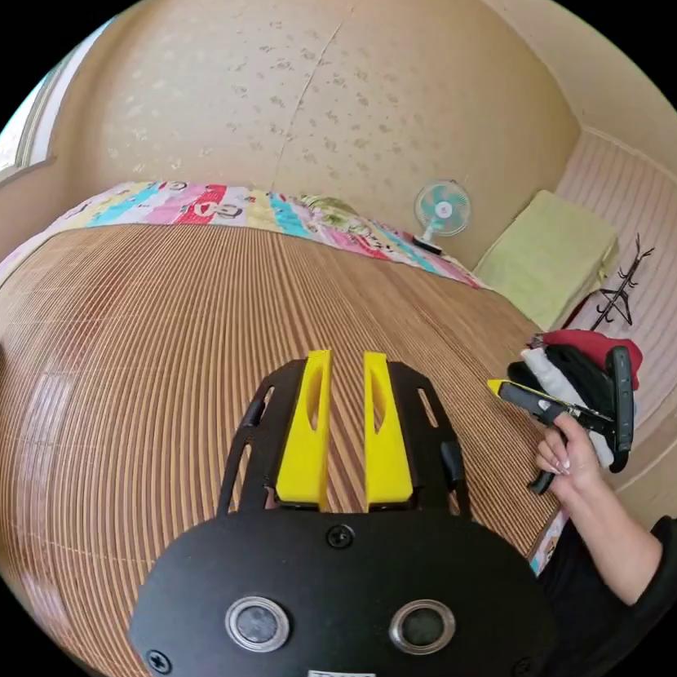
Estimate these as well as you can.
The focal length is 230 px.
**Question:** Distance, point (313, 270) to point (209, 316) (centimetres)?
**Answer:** Somewhere around 29.2 cm.

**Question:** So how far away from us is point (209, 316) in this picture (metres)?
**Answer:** About 0.298 m from the camera.

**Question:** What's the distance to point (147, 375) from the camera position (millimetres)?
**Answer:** It's roughly 196 mm from the lens.

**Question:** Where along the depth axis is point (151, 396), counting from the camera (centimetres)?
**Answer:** I'd say 18.2 cm.

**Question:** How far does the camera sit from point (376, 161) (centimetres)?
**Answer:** Somewhere near 119.9 cm.

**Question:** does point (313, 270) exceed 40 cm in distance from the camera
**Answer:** yep

